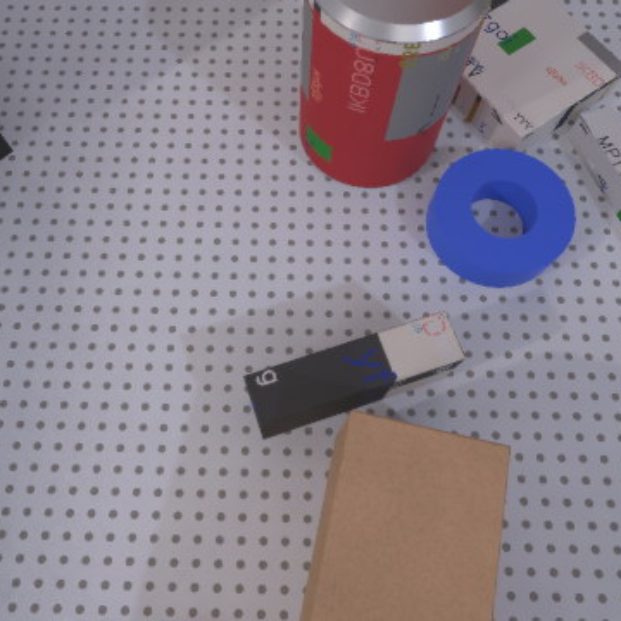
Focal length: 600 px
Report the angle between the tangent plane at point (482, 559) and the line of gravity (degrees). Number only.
90

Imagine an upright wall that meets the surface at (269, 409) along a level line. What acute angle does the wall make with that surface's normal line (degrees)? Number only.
0

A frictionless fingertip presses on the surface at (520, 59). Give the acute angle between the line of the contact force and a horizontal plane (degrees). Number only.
90

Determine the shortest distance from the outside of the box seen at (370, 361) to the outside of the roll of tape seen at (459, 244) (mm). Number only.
38

